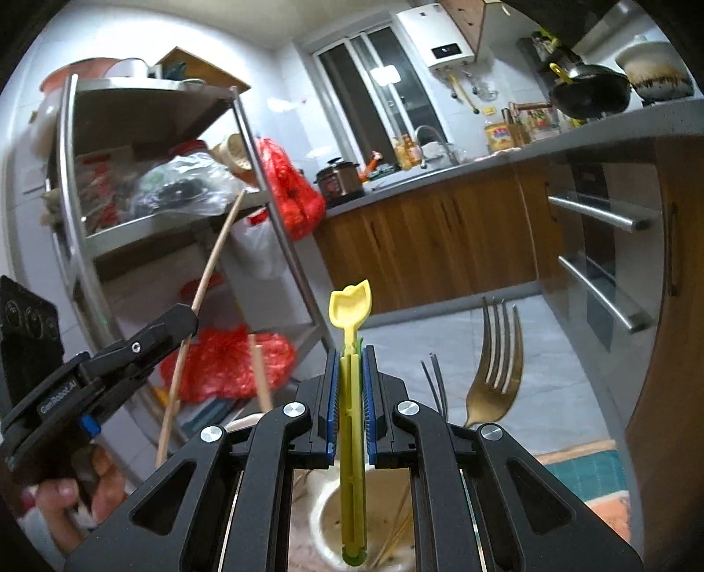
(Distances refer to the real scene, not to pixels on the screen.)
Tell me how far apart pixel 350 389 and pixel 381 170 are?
2.01 m

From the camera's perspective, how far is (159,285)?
2.275 ft

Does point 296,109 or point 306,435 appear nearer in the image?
point 306,435

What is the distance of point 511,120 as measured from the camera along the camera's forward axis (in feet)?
3.97

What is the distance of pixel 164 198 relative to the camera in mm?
408

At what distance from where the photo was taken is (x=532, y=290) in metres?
1.27

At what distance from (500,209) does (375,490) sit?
138.9 cm

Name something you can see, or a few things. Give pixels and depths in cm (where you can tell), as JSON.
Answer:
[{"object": "yellow spoon", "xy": [350, 317], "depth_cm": 13.6}, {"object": "fork jar", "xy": [320, 523]}]

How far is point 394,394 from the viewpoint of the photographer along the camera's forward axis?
0.09 meters

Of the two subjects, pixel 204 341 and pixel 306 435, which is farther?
pixel 204 341

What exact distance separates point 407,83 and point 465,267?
1.49 meters

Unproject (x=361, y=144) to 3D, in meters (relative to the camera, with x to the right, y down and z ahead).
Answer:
(0.071, -1.151, 1.914)

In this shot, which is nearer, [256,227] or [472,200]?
[256,227]

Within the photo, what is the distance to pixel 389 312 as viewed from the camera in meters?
1.64

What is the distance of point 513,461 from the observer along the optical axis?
2.07 inches

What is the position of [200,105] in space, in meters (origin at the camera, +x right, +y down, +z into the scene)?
(-0.459, -0.559, 0.578)

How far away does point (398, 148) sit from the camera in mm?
1756

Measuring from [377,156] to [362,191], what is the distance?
0.52 metres
